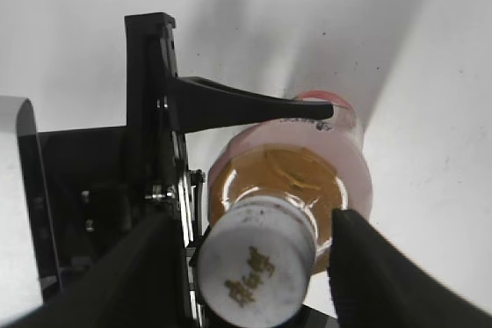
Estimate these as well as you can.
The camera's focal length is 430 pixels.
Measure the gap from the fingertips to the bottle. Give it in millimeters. approximately 21 millimetres
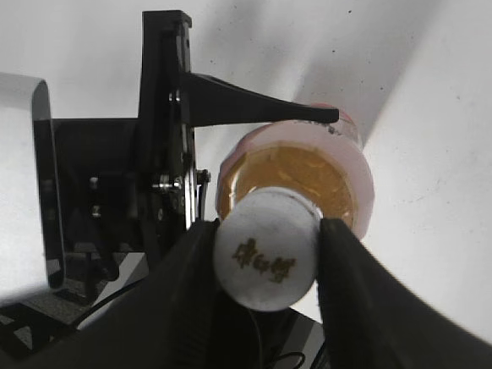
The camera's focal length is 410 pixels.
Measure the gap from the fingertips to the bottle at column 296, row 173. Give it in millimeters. approximately 26 millimetres
